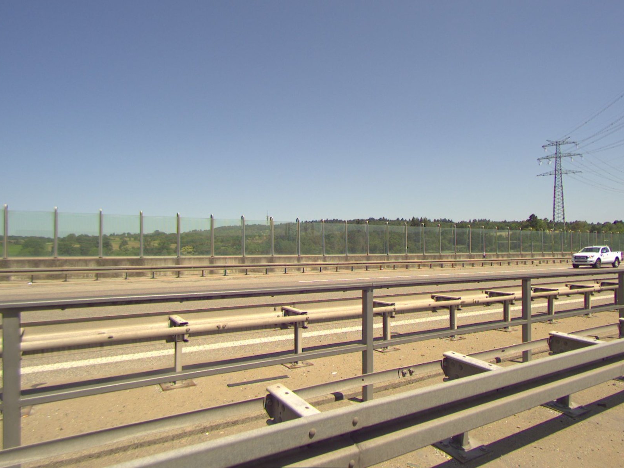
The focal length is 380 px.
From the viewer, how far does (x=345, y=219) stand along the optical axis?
28.5m

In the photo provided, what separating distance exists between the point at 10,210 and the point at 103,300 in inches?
459

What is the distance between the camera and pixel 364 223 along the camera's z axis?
2965cm

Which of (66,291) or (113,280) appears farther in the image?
(113,280)

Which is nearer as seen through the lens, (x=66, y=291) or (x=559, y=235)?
(x=66, y=291)

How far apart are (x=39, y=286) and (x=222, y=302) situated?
10.7 meters

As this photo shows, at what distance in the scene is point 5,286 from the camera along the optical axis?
16116 millimetres

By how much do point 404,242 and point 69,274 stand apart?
2327cm

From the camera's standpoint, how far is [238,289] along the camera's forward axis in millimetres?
13906

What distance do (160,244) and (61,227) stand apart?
15.8 ft

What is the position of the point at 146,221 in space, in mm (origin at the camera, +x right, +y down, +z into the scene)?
(-9342, -673, 21633)

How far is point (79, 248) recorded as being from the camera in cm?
1992

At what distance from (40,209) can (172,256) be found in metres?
6.72

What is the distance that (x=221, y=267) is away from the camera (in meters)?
23.5

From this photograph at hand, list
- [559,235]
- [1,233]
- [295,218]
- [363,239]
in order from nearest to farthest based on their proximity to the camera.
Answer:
[1,233] → [295,218] → [363,239] → [559,235]

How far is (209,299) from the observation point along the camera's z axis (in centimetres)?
1112

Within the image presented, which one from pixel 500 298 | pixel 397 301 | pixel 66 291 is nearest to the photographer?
pixel 397 301

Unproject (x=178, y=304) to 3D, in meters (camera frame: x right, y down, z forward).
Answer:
(-3.54, 1.80, 10.17)

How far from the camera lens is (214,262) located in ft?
72.8

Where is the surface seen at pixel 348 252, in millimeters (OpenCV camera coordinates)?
(2729, 1324, 28631)

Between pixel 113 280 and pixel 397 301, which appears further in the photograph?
pixel 113 280

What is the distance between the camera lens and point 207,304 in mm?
10518

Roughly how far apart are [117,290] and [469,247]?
101 feet
